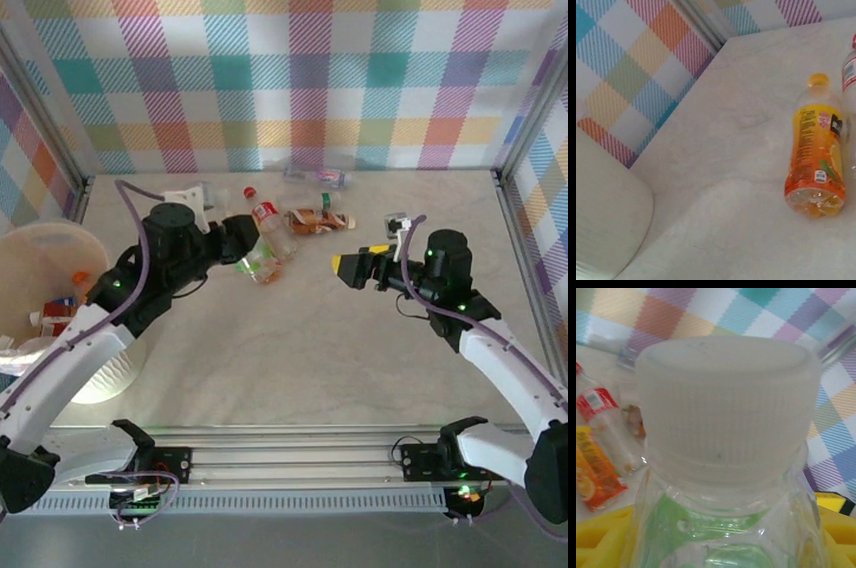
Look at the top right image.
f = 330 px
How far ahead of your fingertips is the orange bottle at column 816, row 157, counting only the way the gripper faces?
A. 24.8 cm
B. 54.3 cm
A. 24.8 cm
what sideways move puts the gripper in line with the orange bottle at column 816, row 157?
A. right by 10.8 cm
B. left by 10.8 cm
A. right by 10.8 cm
